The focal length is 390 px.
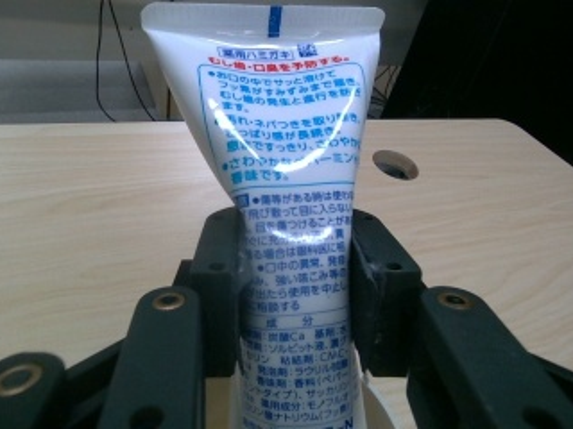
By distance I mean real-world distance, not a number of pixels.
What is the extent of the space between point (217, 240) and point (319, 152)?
0.097 ft

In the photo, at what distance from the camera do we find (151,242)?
26.6cm

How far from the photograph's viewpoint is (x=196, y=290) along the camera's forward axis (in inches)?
2.82

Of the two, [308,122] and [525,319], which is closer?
[308,122]

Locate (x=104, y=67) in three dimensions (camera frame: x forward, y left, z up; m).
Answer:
(1.273, 0.621, 0.505)

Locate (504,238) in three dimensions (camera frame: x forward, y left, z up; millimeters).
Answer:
(365, -194, -22)

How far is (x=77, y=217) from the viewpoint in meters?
0.266

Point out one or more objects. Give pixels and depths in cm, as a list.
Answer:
- toothpaste tube (276, 168): 8.6 cm

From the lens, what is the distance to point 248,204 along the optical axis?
8.5cm

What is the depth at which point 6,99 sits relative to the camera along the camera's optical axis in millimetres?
1192

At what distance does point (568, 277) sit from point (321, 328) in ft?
1.156

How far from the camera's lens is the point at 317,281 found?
0.269 feet

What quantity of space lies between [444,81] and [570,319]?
1.303 metres

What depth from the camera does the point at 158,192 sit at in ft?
0.992

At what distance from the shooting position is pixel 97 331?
21.3 cm

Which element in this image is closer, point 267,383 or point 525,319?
point 267,383

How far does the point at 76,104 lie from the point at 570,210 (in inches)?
54.40

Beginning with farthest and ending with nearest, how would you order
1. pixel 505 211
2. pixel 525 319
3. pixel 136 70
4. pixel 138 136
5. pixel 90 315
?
pixel 136 70
pixel 505 211
pixel 138 136
pixel 525 319
pixel 90 315
